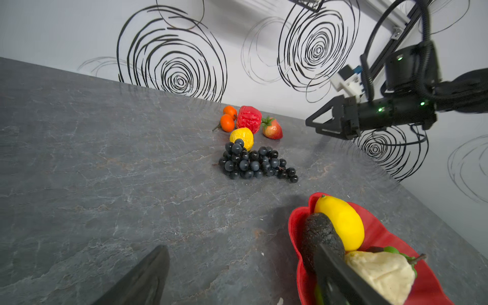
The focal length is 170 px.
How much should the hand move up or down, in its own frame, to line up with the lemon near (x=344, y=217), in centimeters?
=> 10.6 down
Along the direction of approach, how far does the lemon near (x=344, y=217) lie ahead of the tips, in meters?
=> 0.125
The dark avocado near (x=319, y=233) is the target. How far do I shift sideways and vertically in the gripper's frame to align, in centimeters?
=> 10.2 to the right, 10.2 down
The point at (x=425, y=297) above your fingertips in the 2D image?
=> nope
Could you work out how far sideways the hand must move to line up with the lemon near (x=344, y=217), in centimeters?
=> 15.3 to the right
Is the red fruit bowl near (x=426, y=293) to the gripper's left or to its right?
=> right
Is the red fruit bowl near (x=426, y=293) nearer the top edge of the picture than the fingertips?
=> nope
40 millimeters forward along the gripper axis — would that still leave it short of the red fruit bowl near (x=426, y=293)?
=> yep
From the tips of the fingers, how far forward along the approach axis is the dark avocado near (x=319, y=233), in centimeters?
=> 9.5
